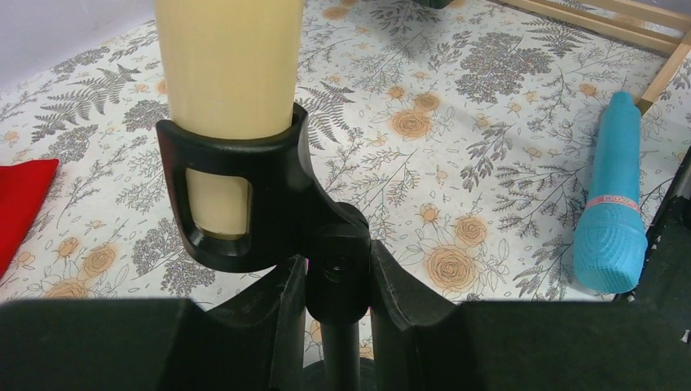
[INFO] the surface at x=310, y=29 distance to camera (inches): 20.1
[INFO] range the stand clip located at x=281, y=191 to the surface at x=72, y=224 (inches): 13.6
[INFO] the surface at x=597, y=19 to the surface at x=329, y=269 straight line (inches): 21.3
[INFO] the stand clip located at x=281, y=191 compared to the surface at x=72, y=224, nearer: stand clip located at x=281, y=191
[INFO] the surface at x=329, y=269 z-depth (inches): 4.5
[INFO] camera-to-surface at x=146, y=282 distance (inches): 11.7
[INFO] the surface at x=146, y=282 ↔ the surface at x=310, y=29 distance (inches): 15.8
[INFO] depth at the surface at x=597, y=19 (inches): 17.8
